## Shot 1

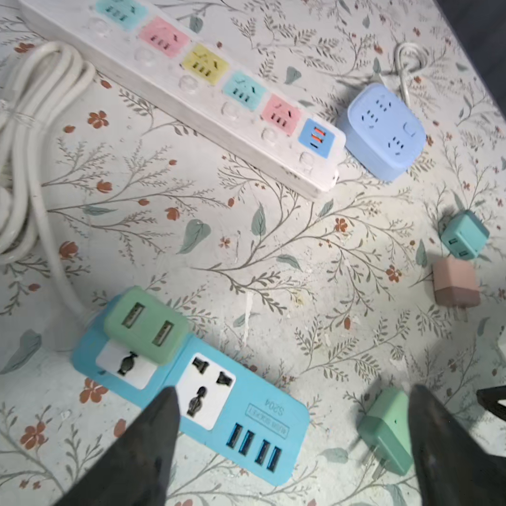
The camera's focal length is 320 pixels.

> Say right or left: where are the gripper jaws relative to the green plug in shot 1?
left
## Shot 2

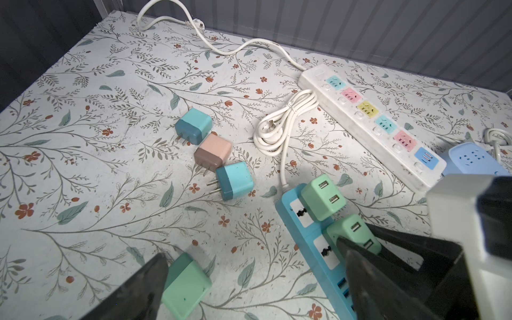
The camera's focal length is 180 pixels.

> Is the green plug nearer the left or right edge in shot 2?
right
